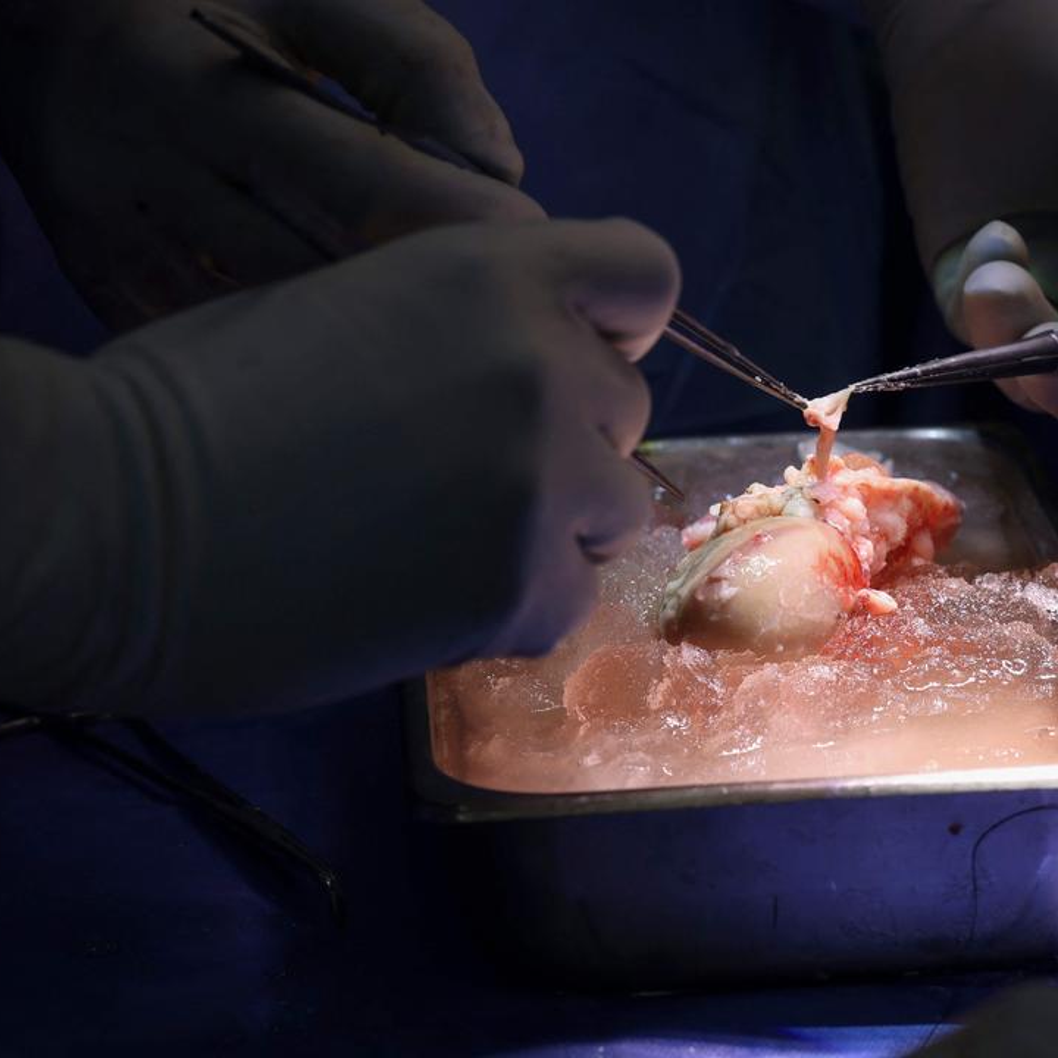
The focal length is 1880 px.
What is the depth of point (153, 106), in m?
0.583
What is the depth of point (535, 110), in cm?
82.6
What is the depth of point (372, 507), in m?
0.433
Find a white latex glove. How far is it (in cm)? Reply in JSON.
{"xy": [291, 475], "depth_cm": 42.6}
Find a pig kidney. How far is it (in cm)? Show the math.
Position in the image: (764, 588)
Edges: (661, 613), (861, 567)
Span in pixels = √((861 - 661)² + (613 - 567)²) = 205 px
Physical span ≈ 6.9 cm
Depth = focal length × physical span / span in pixels = 1880 × 6.9 / 205 = 63.3 cm
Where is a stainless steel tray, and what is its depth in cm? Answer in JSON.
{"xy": [807, 835], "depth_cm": 52.8}
